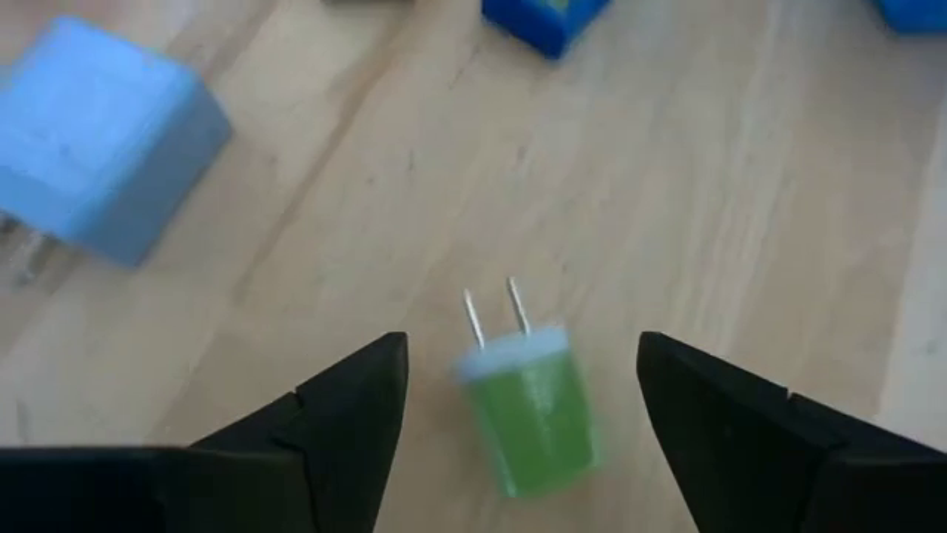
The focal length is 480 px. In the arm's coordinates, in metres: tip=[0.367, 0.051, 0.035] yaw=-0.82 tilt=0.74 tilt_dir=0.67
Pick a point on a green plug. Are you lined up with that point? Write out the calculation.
Green plug: pixel (521, 378)
Going straight down, the gripper lands at: (518, 357)
Error right in the picture ≈ 0.001 m
Error up in the picture ≈ -0.005 m
Picture right, in the arm's axes = (cos(yaw), sin(yaw)) = (cos(-0.82), sin(-0.82)) = (0.682, -0.731)
Picture up, in the arm's axes = (-sin(yaw), cos(yaw)) = (0.731, 0.682)
Move = error right * picture right + error up * picture up = 0.001 * (0.682, -0.731) + (-0.005) * (0.731, 0.682) = (-0.003, -0.004) m
Target = tip + move = (0.367, 0.051) + (-0.003, -0.004) = (0.364, 0.047) m
Length of the move = sqrt((-0.003)^2 + (-0.004)^2) = 0.005 m
Lined up (within 0.02 m)? 0.005 < 0.02, so yes
